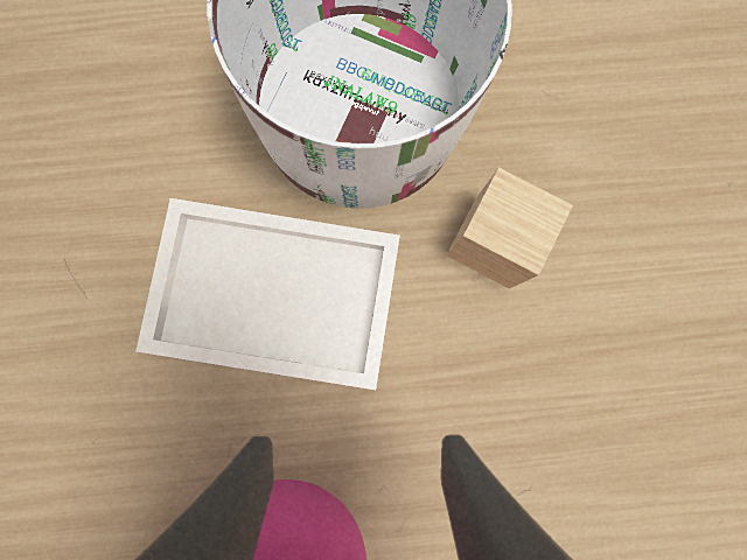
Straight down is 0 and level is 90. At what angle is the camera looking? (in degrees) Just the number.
9
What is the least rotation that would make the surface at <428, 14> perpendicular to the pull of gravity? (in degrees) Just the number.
87
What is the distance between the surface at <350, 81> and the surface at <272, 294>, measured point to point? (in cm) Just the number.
11.3
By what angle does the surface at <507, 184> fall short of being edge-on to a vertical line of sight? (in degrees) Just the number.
90
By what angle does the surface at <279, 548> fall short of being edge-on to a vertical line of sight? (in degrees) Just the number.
2
